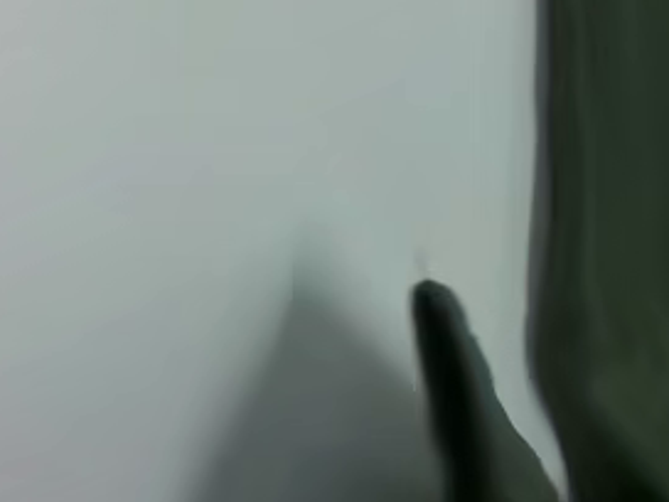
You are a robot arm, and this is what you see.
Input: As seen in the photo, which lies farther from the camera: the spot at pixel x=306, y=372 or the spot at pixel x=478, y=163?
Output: The spot at pixel x=478, y=163.
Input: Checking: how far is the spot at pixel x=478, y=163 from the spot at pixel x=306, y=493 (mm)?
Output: Approximately 87 millimeters.
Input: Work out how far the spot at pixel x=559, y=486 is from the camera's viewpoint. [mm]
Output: Approximately 306 millimeters.
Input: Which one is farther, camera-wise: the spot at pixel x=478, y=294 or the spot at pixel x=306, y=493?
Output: The spot at pixel x=478, y=294.
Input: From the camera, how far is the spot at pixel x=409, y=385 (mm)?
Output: Approximately 289 millimeters.
